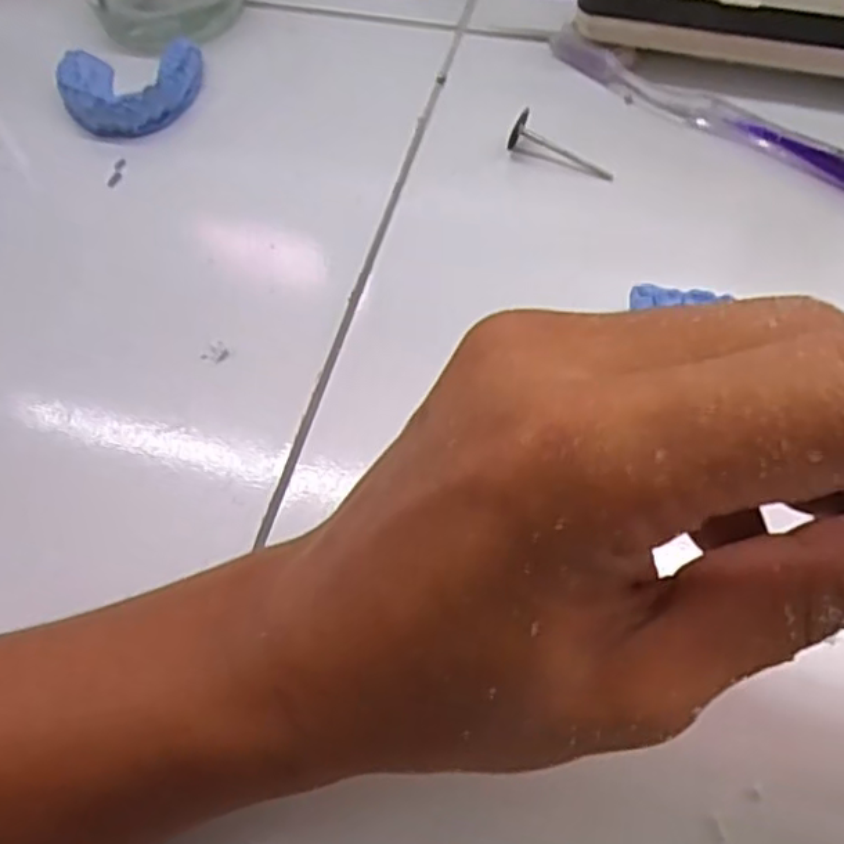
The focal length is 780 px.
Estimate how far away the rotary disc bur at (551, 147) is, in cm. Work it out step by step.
Edges: (522, 109), (611, 181)
Real size ≈ 4.7 cm
Apparent size = √((611 − 522)² + (181 − 109)²) = 114 px
Distance from the camera = focal length × real size / apparent size = 780 × 4.7 / 114 = 32.2 cm
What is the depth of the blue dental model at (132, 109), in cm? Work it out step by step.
Edges: (57, 87), (203, 73)
Real size ≈ 6.6 cm
Apparent size = √((203 − 57)² + (87 − 73)²) = 147 px
Distance from the camera = focal length × real size / apparent size = 780 × 6.6 / 147 = 35.0 cm
